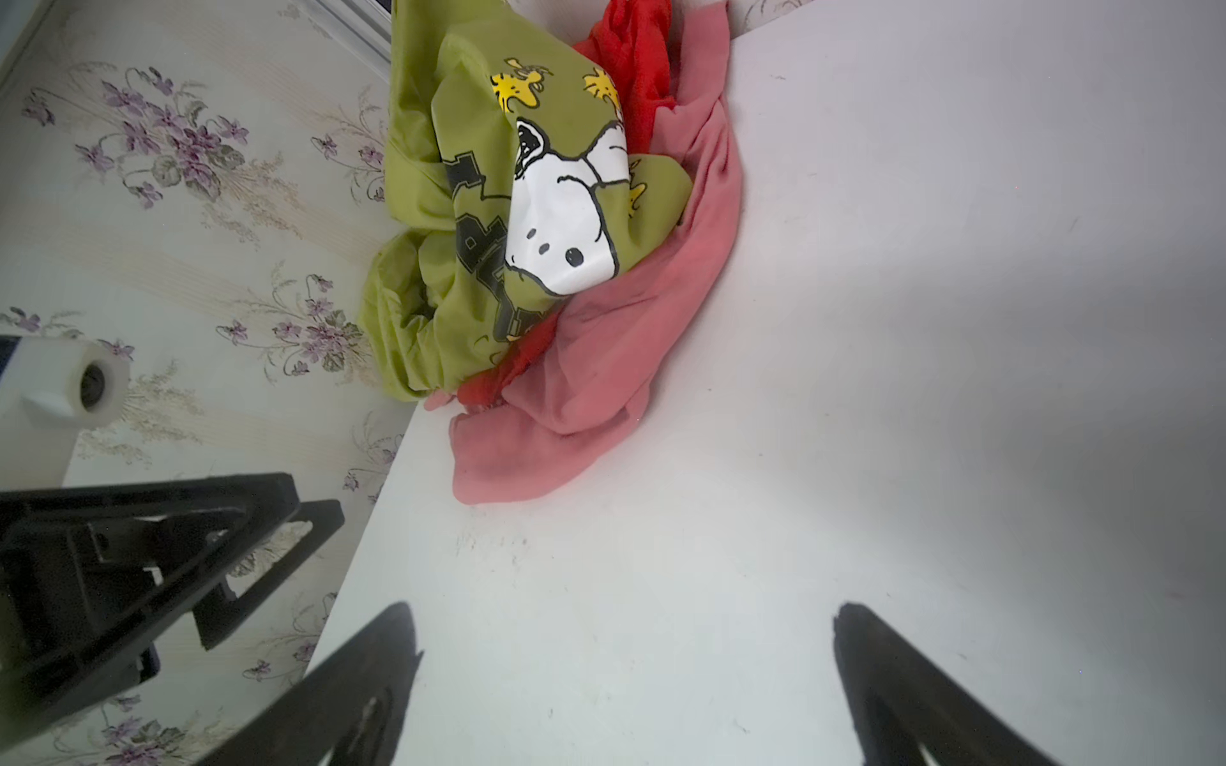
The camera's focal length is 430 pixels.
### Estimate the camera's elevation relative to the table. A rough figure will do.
20 cm.

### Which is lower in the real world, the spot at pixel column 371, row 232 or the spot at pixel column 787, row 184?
The spot at pixel column 787, row 184.

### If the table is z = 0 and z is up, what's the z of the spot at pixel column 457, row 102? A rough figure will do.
14 cm.

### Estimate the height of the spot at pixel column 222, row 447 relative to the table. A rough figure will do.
15 cm.

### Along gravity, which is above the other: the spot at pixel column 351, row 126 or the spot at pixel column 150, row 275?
The spot at pixel column 150, row 275.

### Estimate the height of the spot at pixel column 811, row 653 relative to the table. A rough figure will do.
0 cm.

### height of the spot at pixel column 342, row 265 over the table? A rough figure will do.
12 cm.

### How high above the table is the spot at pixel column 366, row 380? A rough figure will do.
4 cm.

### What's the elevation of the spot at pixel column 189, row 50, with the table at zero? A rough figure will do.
30 cm.

